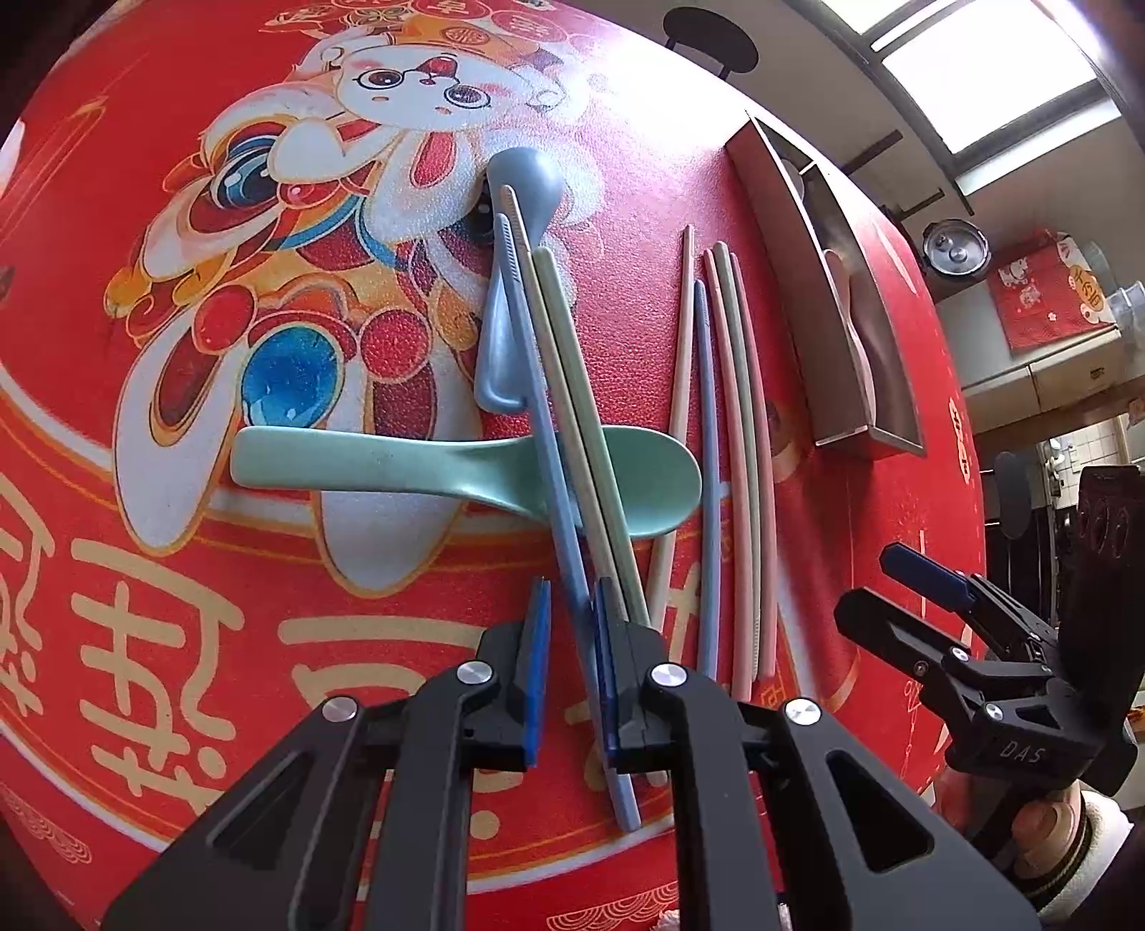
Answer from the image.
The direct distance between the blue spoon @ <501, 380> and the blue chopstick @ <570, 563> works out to 5.8 centimeters.
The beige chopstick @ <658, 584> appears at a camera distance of 15.4 centimeters.
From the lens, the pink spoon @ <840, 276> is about 25.8 centimeters away.
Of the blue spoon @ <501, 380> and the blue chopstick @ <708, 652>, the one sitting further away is the blue chopstick.
